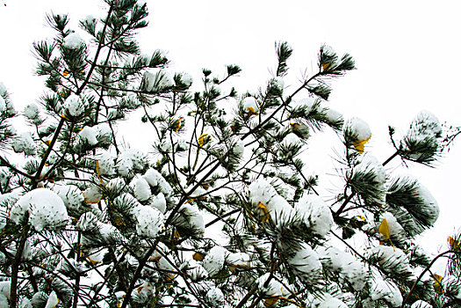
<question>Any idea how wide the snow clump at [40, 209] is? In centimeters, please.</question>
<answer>15.0 cm</answer>
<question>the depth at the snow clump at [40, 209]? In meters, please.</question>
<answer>0.863 m</answer>
